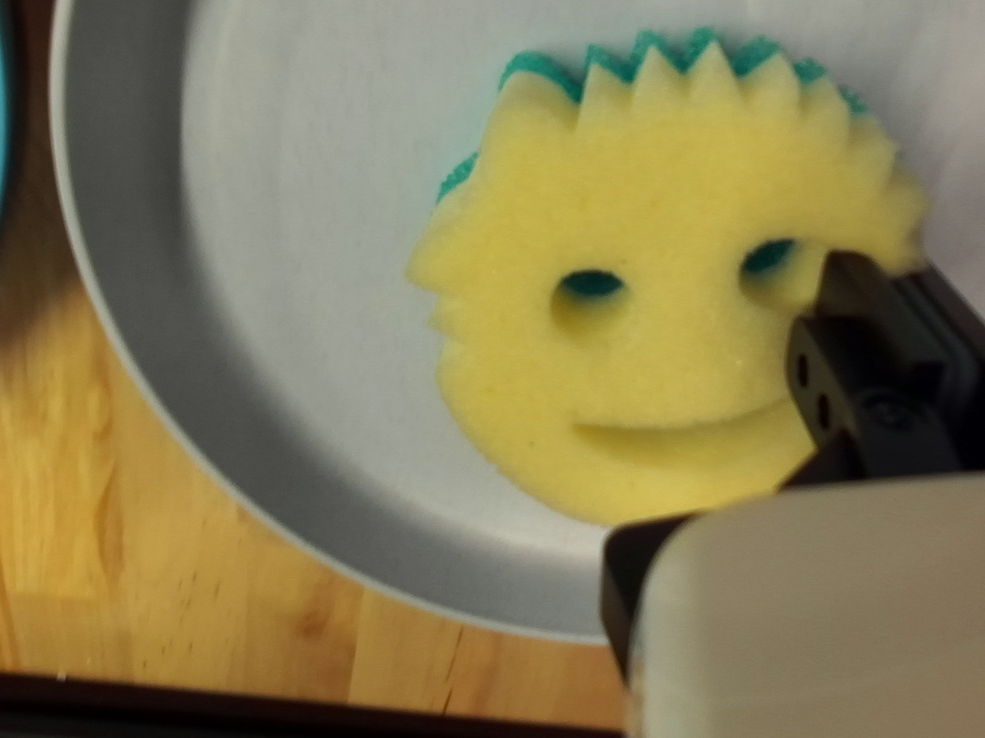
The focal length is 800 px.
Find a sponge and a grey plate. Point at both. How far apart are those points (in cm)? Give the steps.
Sponge: pixel (663, 188), depth ≈ 14.3 cm
Grey plate: pixel (284, 52), depth ≈ 16.2 cm
Offset across the image ≈ 8.0 cm
Depth offset = 16.2 − 14.3 = 1.9 cm
Distance = √(offset across the image² + depth offset²) = √(8.0² + 1.9²) = 8.2 cm
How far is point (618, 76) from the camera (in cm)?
14.4
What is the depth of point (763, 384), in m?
0.16
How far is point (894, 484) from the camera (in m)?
0.08
